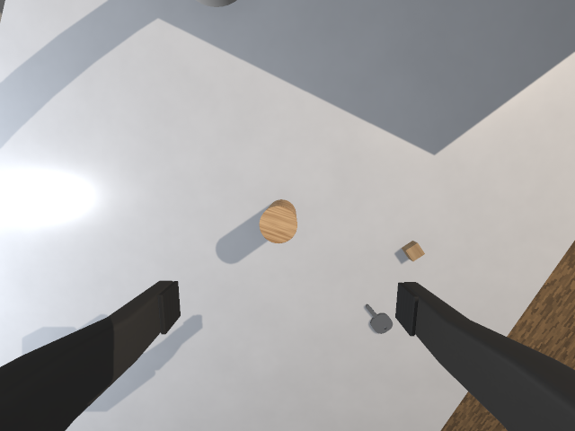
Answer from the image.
Operator: Please report the distance between the lens and the key near (379, 321). I need it in millimeters.
Robot: 315 mm
Operator: Camera-to-block near (412, 250) range, in millimeters?
Robot: 289 mm
Operator: Am I right that the cylinder near (278, 222) is closer to the camera than the surface at (296, 5), or not? Write 1 for yes and 0 for no.
Robot: 1
Operator: ok so the surface at (243, 157) and the surface at (574, 330), which one is further away from the camera in this shot
Robot: the surface at (574, 330)
Operator: How far does the surface at (97, 27) lie from the point of view of this shot, in millimeters?
Robot: 266 mm
Operator: So how far away from us is the surface at (69, 252) in this picture, in millimeters?
Robot: 312 mm
Operator: Between the block near (412, 250) and the cylinder near (278, 222), how far is it, in millimeters?
Robot: 187 mm
Operator: At what distance from the camera does the surface at (145, 180) appear, in millimeters?
Robot: 293 mm
